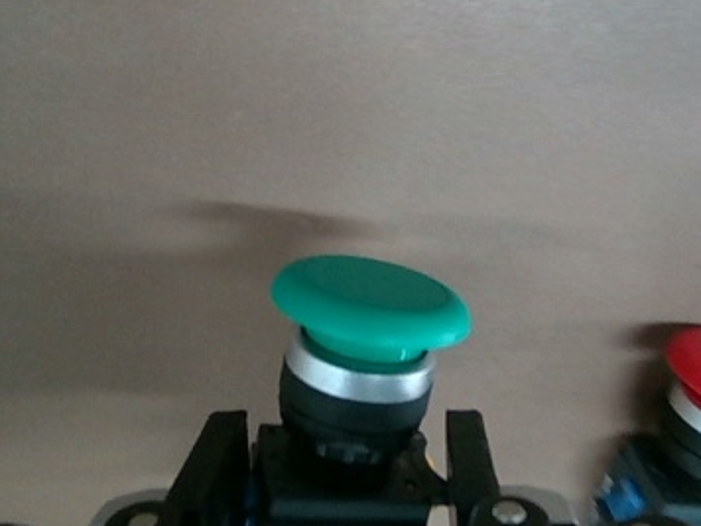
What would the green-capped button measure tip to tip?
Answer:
Roughly 1.4 inches at its longest.
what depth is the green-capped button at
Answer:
Depth: 5.2 inches.
